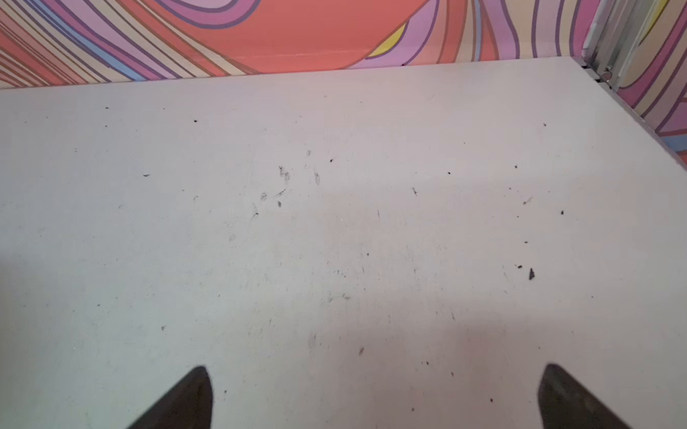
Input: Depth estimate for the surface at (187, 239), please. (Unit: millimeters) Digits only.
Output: 238
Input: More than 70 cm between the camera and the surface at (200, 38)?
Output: No.
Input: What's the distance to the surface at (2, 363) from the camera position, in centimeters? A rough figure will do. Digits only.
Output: 20
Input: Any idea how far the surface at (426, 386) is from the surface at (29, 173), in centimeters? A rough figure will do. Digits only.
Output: 34
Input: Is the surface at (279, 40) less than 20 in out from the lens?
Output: Yes.
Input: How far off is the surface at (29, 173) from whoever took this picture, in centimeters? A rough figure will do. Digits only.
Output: 30
